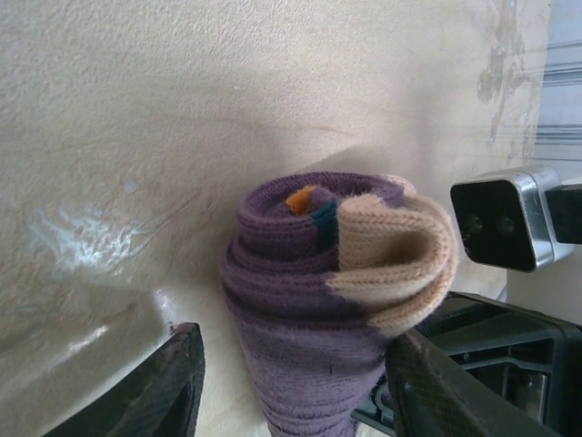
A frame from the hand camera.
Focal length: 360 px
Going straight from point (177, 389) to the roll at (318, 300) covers 1.4 in.
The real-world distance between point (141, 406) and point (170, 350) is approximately 0.7 in.
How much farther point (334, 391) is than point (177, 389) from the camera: 0.8 in.
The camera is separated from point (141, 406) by 2.4 in.
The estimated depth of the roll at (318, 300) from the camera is 3.1 in.
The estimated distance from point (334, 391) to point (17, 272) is 3.2 in.
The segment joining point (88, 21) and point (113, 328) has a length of 2.9 in.
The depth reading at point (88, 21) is 3.0 in.
